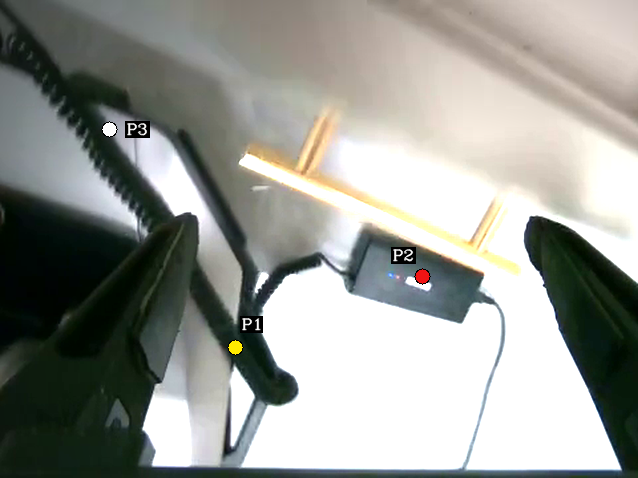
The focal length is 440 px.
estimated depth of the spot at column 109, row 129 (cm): 38.0
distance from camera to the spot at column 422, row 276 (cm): 74.1
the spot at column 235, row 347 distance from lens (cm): 47.5
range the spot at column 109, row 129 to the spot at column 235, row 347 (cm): 25.0
